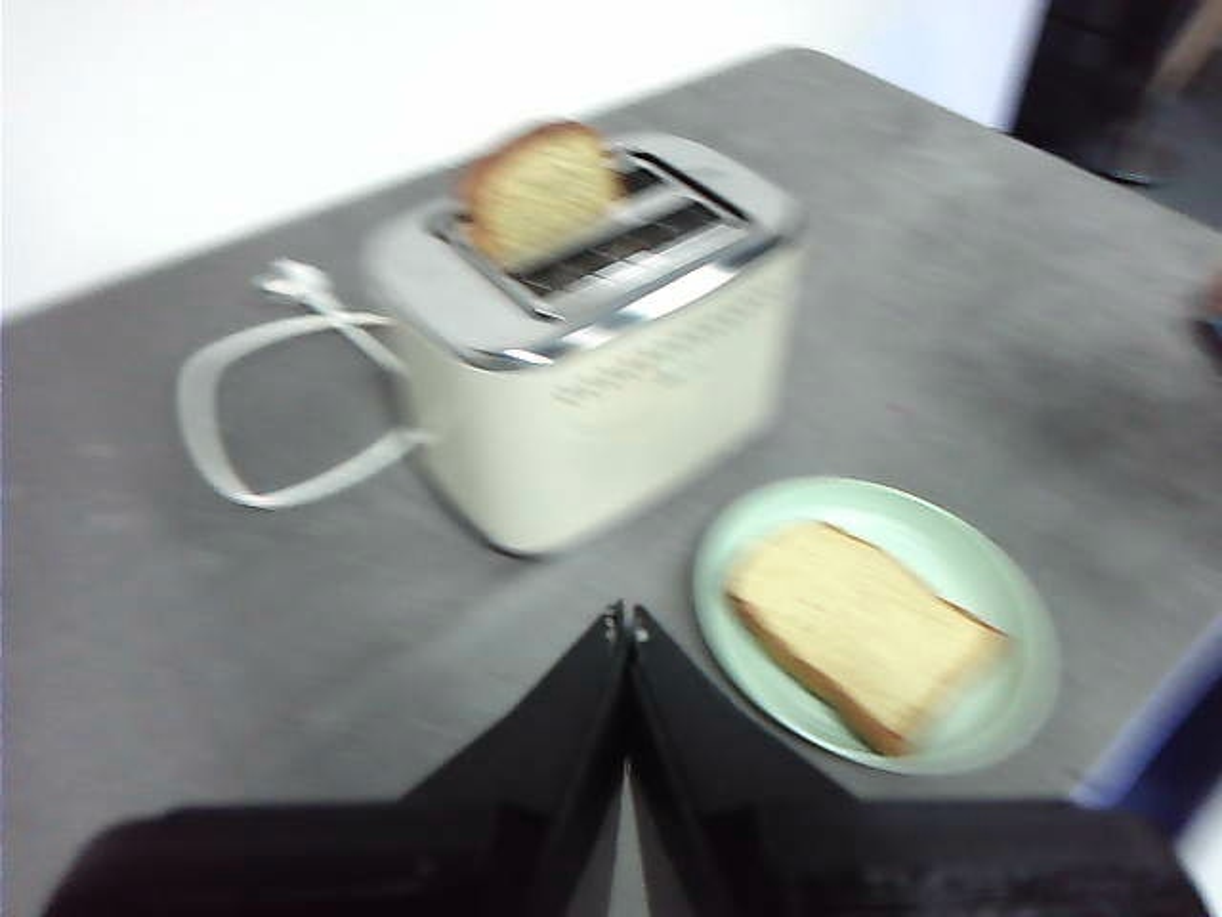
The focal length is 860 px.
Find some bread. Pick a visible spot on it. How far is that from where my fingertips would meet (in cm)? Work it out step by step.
Where the fingertips would meet: pixel (624, 634), depth ≈ 13.3 cm
Bread: pixel (842, 616), depth ≈ 52.6 cm
Forward = object depth - fingertip depth = 52.6 - 13.3 = 39.3 cm
Right of the fingertips ≈ 13.2 cm
Down from the fingertips ≈ 6.8 cm
Straight-line distance = √(forward² + right² + down²) = √(39.3² + 13.2² + 6.8²) = 42.0 cm
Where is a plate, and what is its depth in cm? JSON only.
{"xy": [999, 711], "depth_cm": 50.6}
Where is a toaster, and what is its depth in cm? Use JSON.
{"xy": [583, 381], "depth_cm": 46.3}
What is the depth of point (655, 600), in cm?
55.4
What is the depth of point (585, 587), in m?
0.56
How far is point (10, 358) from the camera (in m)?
0.69
